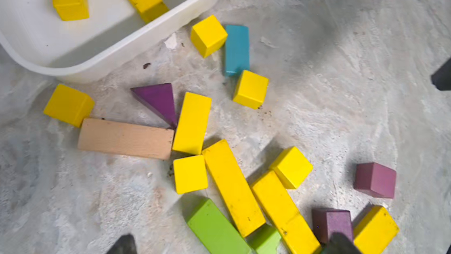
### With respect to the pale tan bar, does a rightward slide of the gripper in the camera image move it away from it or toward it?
away from it

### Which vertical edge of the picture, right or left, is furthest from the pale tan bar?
right

